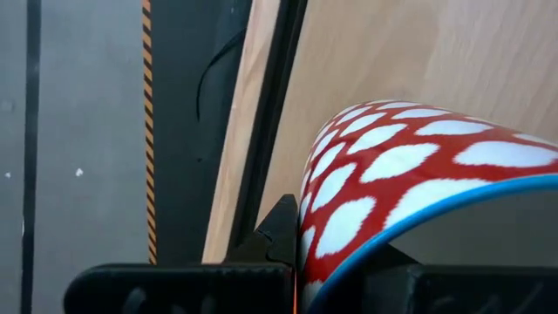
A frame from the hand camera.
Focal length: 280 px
(1) what is distance of the blue lip at [422, 217] to the camera
(A) 7.7 cm (B) 5.4 cm
Solution: B
(2) what is distance of the surface at [318, 57] to the camera
(A) 8.5 cm (B) 29.7 cm (C) 4.6 cm (D) 15.9 cm
Solution: D
(3) what is distance of the surface at [222, 51] to the camera
(A) 53.2 cm (B) 25.8 cm
Solution: A
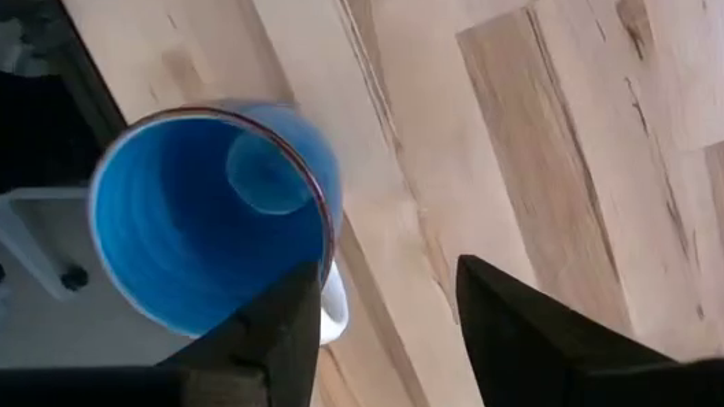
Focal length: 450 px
(4) what is distance of the surface at [221, 147] to the camera
(A) 11.3 cm (B) 24.1 cm
Solution: B
(5) what is distance of the blue mug at [209, 213] to the camera
(A) 7.9 cm (B) 13.4 cm (C) 22.6 cm
Solution: C
(6) what is distance of the surface at [178, 304] to the camera
(A) 51.2 cm (B) 17.6 cm (C) 10.3 cm (D) 30.0 cm
Solution: B
